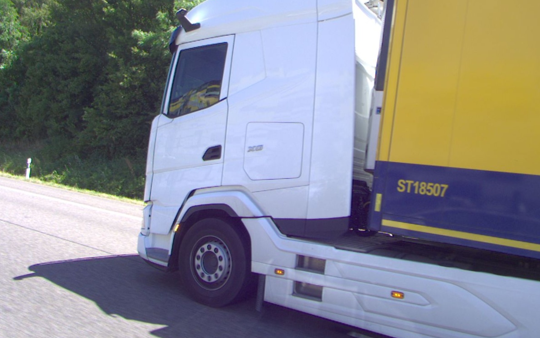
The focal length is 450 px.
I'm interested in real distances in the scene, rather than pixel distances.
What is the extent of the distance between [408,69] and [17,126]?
3306 centimetres

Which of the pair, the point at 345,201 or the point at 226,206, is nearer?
the point at 345,201

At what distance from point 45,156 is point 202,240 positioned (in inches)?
988

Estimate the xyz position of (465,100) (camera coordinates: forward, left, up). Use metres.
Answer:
(3.98, -1.75, 0.58)

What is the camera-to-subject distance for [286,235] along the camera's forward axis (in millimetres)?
4564

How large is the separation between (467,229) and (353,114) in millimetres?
1452

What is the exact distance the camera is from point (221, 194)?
201 inches

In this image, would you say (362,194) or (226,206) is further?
(226,206)

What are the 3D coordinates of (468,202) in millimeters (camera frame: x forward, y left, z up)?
(3607, -1618, -263)

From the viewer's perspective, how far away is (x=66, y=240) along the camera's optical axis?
804 cm

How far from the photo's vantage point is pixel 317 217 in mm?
4383

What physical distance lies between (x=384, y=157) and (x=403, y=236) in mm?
713

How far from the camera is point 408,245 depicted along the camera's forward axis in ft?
12.7

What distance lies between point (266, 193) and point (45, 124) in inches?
1111

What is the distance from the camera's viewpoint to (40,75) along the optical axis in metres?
28.7

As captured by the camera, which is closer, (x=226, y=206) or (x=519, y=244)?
(x=519, y=244)

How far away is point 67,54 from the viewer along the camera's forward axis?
2868cm

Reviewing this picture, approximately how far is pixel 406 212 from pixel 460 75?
49.9 inches

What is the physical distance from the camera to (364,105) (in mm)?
4233

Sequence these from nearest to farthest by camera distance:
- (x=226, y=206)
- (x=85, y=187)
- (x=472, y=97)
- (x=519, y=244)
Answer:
(x=519, y=244)
(x=472, y=97)
(x=226, y=206)
(x=85, y=187)

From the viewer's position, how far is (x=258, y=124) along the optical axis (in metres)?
4.86

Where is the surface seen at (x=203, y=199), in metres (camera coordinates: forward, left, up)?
(5.29, 0.78, -0.35)

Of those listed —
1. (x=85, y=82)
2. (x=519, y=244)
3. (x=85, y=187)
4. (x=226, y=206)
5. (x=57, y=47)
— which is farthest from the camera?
(x=57, y=47)
